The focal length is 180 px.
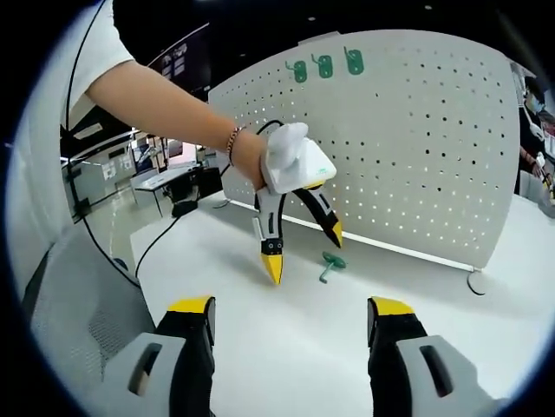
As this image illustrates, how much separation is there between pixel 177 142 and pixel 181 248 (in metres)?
0.704

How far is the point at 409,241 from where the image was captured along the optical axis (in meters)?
0.263

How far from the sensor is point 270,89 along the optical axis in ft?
1.025

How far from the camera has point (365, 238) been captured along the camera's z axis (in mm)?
321

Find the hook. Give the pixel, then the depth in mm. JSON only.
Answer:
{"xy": [329, 263], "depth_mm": 282}

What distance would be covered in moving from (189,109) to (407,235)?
380 millimetres

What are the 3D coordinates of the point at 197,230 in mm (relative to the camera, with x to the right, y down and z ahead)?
(-235, 45, 435)

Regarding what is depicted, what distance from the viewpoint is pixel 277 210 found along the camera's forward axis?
239 mm

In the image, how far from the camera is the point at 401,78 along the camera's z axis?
16.6cm

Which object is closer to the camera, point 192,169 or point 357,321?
point 357,321

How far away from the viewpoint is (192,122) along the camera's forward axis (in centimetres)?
19.3

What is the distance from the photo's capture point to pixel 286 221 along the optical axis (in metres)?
0.429

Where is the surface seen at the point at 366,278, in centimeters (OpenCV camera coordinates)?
(11.8, 9.8, 24.6)

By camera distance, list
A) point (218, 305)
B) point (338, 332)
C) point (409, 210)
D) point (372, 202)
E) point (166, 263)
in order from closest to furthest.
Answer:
point (338, 332), point (218, 305), point (409, 210), point (372, 202), point (166, 263)

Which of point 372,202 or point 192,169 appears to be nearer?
point 372,202

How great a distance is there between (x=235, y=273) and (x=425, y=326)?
11.72 inches

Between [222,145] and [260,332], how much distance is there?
0.827ft

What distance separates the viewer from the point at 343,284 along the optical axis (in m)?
0.243

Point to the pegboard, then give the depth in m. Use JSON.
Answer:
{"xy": [416, 139], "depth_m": 0.197}
